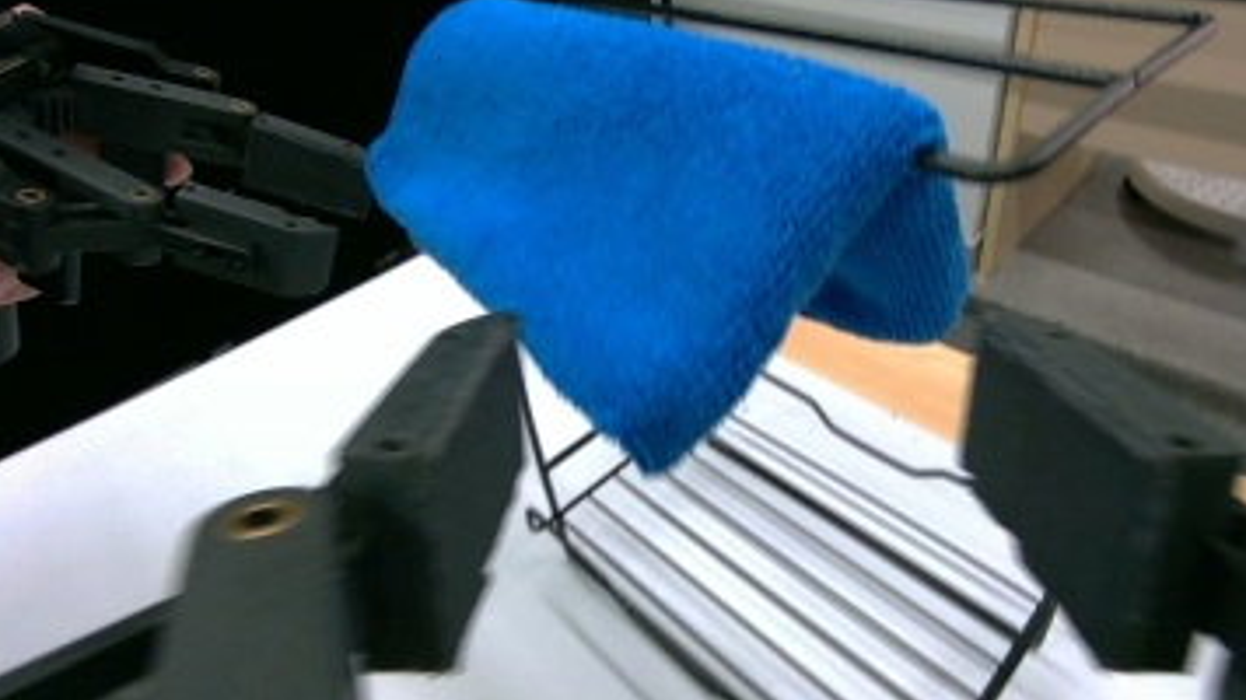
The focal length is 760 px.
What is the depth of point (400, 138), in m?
0.222
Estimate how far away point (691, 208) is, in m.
0.144
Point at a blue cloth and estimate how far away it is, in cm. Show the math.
Position in the image: (649, 180)
Edge pixels: (613, 439), (713, 38)
Size in pixels = sqrt((713 - 613)^2 + (439 - 38)^2) = 413 px
Actual size: about 8.2 cm
Depth = focal length * actual size / size in pixels = 760 * 8.2 / 413 = 15.1 cm
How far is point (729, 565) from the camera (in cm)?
37.7
